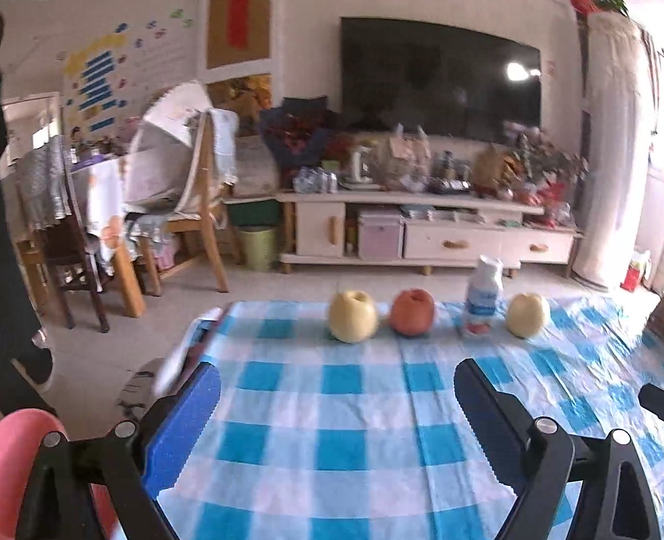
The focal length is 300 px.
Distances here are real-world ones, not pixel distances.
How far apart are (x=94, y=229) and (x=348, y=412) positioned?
1243 mm

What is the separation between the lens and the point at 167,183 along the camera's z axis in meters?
1.250

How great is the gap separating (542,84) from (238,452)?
2.143 m

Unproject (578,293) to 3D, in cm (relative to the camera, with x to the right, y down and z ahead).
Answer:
(145.1, 12.5, 134.2)

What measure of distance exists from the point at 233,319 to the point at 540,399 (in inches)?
20.22

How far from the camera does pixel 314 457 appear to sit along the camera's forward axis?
27.8 centimetres

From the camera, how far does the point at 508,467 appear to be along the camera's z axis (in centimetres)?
5.9

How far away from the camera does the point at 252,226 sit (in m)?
1.615

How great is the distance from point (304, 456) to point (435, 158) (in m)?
1.663

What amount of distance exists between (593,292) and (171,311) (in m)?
2.391

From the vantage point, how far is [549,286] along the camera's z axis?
1435 mm

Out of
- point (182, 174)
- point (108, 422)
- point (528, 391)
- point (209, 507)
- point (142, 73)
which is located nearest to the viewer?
point (209, 507)

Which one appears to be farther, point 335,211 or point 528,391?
point 335,211

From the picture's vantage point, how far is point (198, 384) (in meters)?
0.092

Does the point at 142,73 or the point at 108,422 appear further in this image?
the point at 142,73

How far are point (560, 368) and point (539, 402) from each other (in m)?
0.095

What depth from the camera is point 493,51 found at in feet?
4.029

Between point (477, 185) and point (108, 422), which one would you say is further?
point (477, 185)

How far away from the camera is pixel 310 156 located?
57.25 inches

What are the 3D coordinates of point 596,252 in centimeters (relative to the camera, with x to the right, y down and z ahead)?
(158.0, -12.5, 129.1)

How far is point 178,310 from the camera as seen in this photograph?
4.366 ft

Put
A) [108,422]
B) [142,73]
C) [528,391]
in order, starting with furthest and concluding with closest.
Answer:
1. [142,73]
2. [108,422]
3. [528,391]

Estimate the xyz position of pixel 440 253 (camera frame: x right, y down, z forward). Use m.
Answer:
(0.564, -0.088, 1.498)
